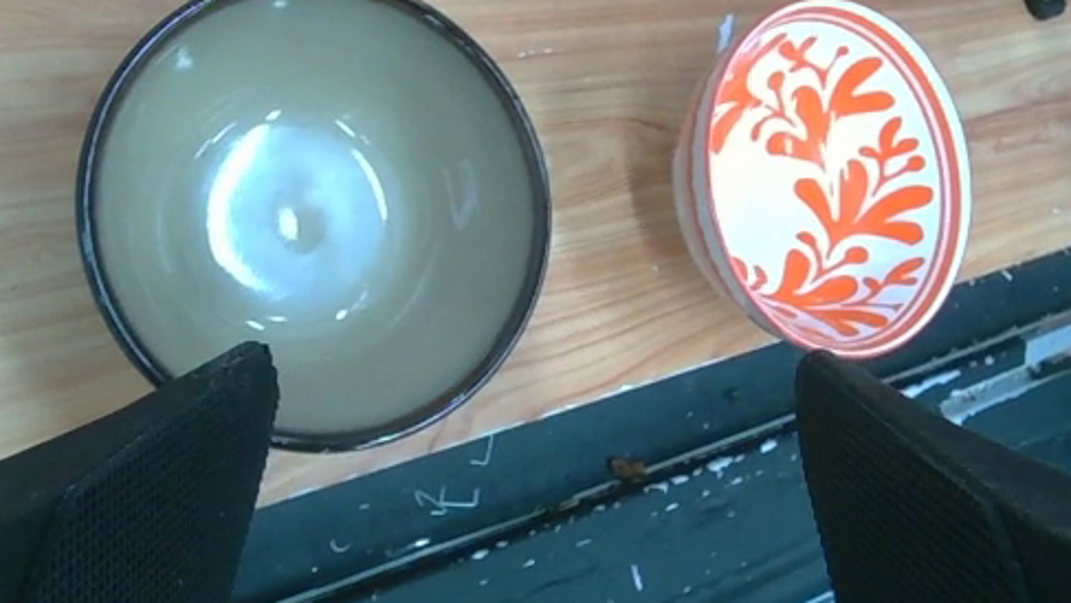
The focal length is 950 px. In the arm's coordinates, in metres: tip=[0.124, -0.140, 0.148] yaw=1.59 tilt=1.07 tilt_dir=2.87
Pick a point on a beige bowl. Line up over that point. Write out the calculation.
Beige bowl: pixel (315, 194)
Spot straight below the gripper: (335, 364)
Offset right in the picture ≈ -0.001 m
Offset up in the picture ≈ 0.047 m
Picture right, in the arm's axes = (cos(yaw), sin(yaw)) = (cos(1.59), sin(1.59)) = (-0.019, 1.000)
Picture up, in the arm's axes = (-sin(yaw), cos(yaw)) = (-1.000, -0.019)
Move = offset right · picture right + offset up · picture up = -0.001 · (-0.019, 1.000) + 0.047 · (-1.000, -0.019) = (-0.047, -0.002) m
Target = tip + move = (0.124, -0.140) + (-0.047, -0.002) = (0.077, -0.142) m
Length of the move = √((-0.047)² + (-0.002)²) = 0.047 m
Lined up to begin with (within 0.02 m)? 0.047 ≥ 0.02, so no
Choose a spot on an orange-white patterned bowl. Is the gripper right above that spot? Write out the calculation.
Orange-white patterned bowl: pixel (819, 152)
Spot straight below the gripper: (335, 364)
Offset right in the picture ≈ 0.180 m
Offset up in the picture ≈ 0.080 m
Picture right, in the arm's axes = (cos(yaw), sin(yaw)) = (cos(1.59), sin(1.59)) = (-0.019, 1.000)
Picture up, in the arm's axes = (-sin(yaw), cos(yaw)) = (-1.000, -0.019)
Move = offset right · picture right + offset up · picture up = 0.180 · (-0.019, 1.000) + 0.080 · (-1.000, -0.019) = (-0.083, 0.178) m
Target = tip + move = (0.124, -0.140) + (-0.083, 0.178) = (0.041, 0.038) m
Length of the move = √((-0.083)² + 0.178²) = 0.196 m
Lined up (within 0.02 m)? 0.196 ≥ 0.02, so no
